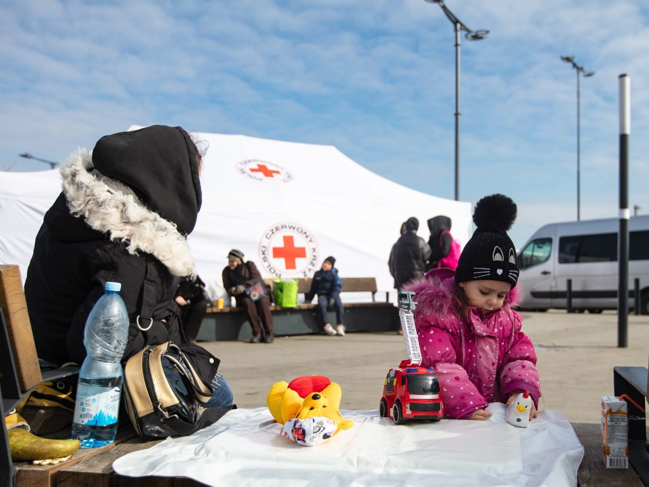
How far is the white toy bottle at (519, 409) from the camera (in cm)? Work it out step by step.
Edges: (526, 390), (519, 427)
Actual span ≈ 14.4 cm
Span in pixels = √((526 - 519)² + (427 - 390)²) = 38 px
Focal length ≈ 590 px
Distance from the camera = focal length × actual span / span in pixels = 590 × 14.4 / 38 = 223.6 cm
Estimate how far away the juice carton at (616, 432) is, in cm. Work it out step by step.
Edges: (613, 396), (615, 468)
Actual span ≈ 22.9 cm
Span in pixels = √((615 - 613)² + (468 - 396)²) = 72 px
Distance from the camera = focal length × actual span / span in pixels = 590 × 22.9 / 72 = 187.7 cm
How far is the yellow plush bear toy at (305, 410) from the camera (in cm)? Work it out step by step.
Edges: (271, 414), (340, 387)
Actual span ≈ 27.5 cm
Span in pixels = √((340 - 271)² + (414 - 387)²) = 74 px
Distance from the camera = focal length × actual span / span in pixels = 590 × 27.5 / 74 = 219.3 cm
